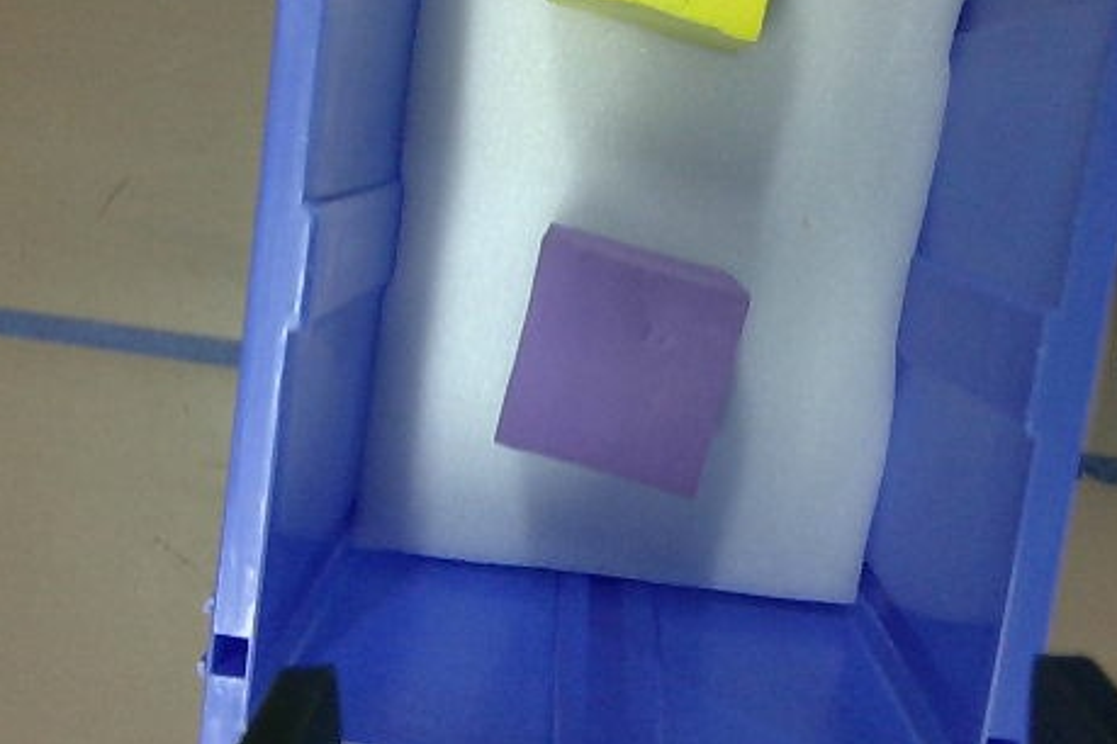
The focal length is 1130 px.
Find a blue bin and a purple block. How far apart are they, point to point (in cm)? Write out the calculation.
Blue bin: pixel (860, 730), depth ~ 31.6 cm
Purple block: pixel (621, 373), depth ~ 31.3 cm
Offset across the image ~ 12.1 cm
Depth offset = 31.6 - 31.3 = 0.3 cm
Distance = sqrt(offset across the image**2 + depth offset**2) = sqrt(12.1**2 + 0.3**2) = 12.1 cm
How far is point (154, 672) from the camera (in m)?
0.42
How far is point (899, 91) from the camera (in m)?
0.36
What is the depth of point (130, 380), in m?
0.41
